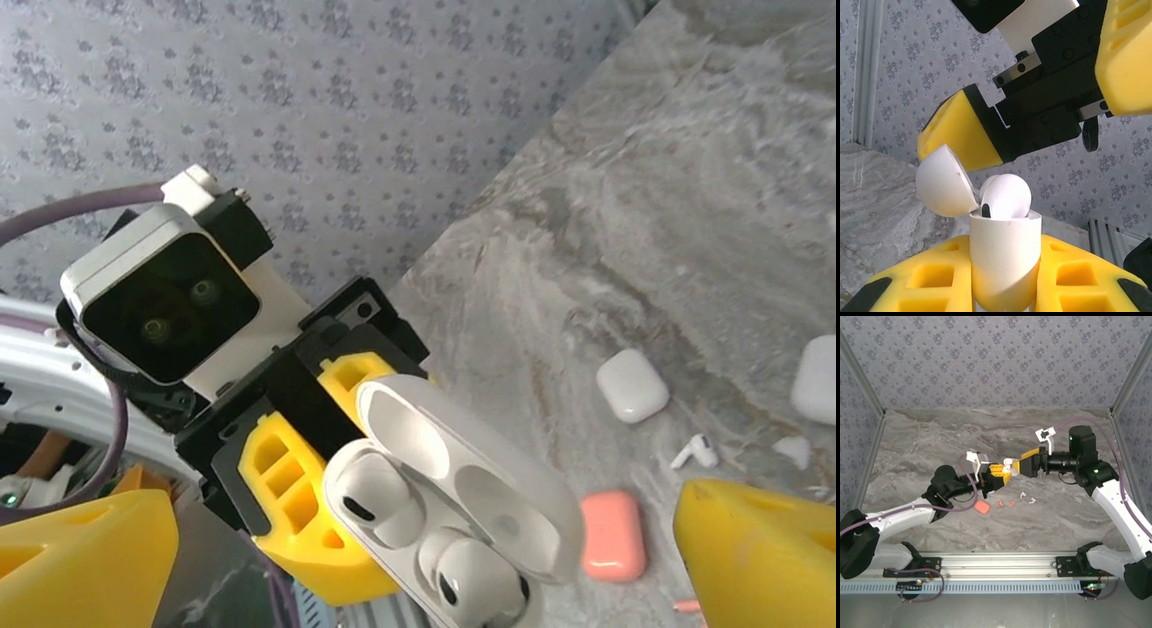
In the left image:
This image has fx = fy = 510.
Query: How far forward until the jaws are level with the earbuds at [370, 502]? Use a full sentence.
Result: To be level with the earbuds at [370, 502], the gripper must still advance 1.8cm.
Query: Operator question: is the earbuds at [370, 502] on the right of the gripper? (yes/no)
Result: no
